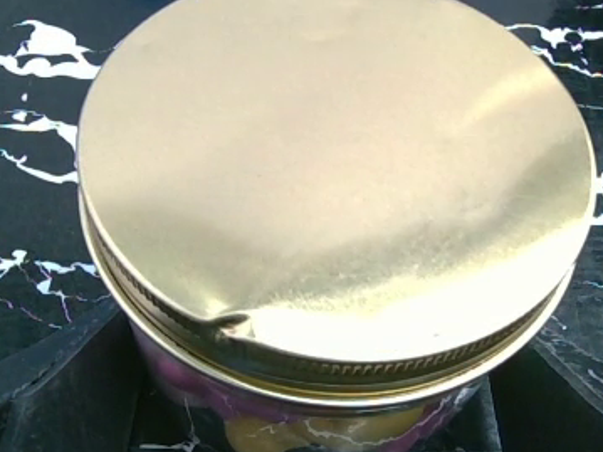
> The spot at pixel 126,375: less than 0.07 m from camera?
nope
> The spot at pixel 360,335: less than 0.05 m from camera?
nope
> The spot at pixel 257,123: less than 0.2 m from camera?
yep
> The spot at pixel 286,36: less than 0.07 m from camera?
nope
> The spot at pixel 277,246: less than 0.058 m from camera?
nope
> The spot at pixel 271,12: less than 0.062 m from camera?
nope
